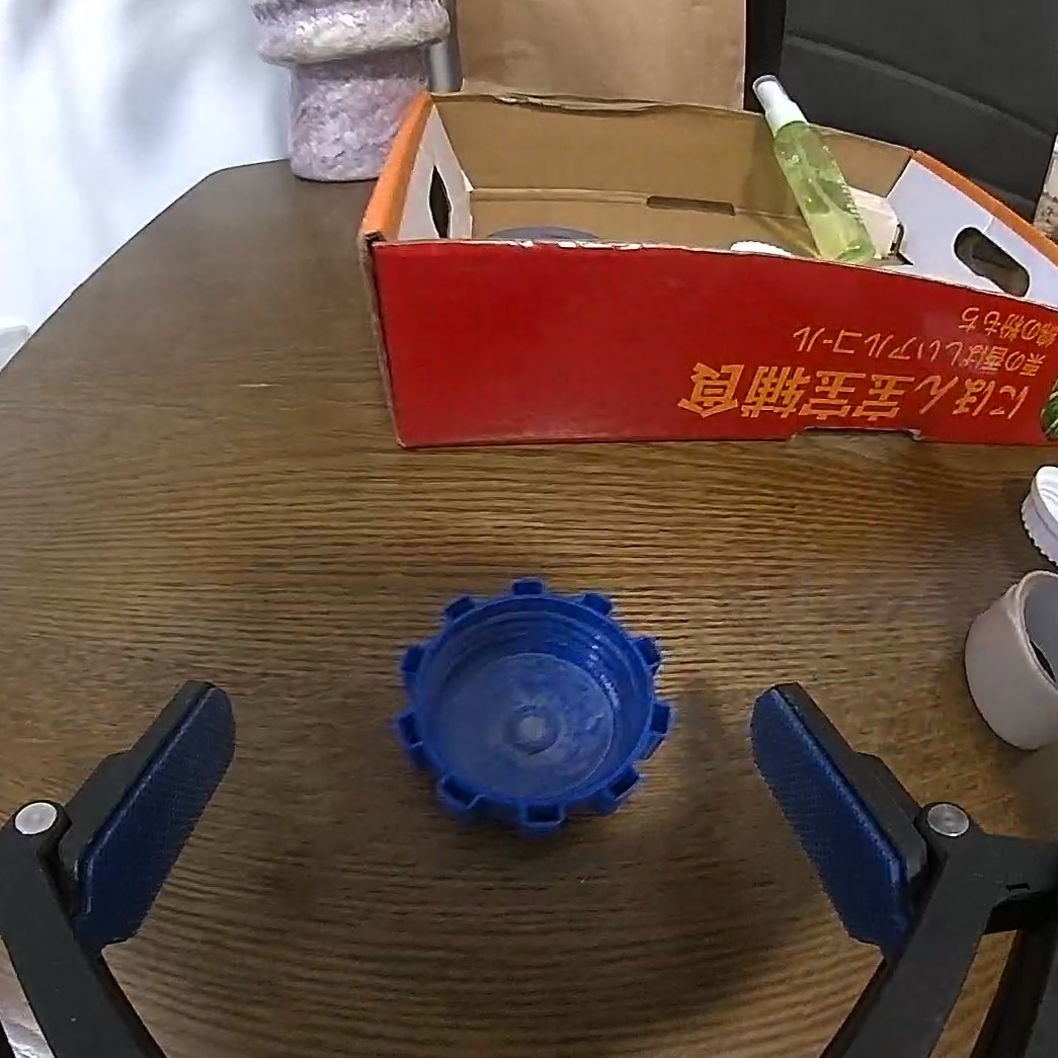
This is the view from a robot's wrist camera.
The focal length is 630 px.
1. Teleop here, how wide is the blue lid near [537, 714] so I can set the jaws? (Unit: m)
0.051 metres
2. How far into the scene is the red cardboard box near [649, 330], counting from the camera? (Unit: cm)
15.8 centimetres
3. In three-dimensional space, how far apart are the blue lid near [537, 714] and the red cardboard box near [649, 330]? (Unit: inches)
4.0 inches
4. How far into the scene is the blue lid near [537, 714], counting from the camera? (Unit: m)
0.127 metres
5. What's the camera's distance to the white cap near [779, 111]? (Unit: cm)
27.6 centimetres
